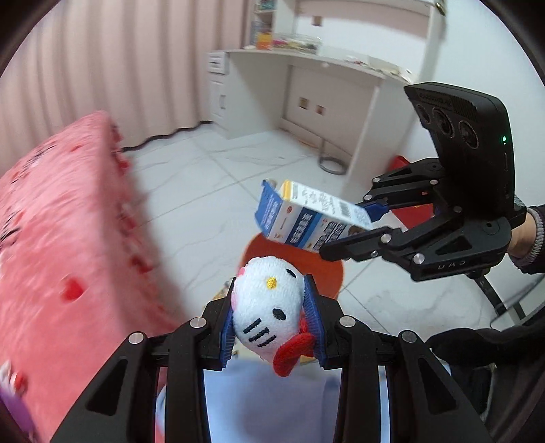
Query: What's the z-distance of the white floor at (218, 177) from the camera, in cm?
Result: Approximately 115.9 centimetres.
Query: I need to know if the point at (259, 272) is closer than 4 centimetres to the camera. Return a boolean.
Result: False
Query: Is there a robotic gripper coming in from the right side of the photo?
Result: Yes, a black one
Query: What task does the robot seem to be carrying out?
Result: It seems to be picking up or moving a small box with its gripper.
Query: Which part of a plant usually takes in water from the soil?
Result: The roots
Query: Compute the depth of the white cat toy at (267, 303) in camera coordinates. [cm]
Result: 8.8 centimetres.
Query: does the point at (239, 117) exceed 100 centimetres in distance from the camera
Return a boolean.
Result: True
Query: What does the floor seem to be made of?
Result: Pale, glossy tiles
